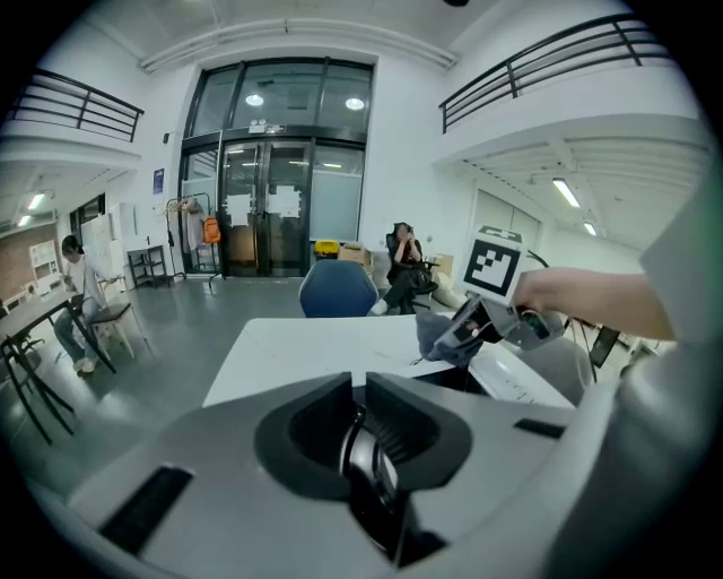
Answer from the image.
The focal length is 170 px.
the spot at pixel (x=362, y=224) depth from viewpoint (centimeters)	279.8
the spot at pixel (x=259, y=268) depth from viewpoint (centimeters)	288.3
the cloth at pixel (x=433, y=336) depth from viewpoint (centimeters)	26.7
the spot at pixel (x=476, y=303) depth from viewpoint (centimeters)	18.5
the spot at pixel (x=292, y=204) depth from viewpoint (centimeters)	262.3
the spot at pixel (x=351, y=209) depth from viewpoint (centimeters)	288.3
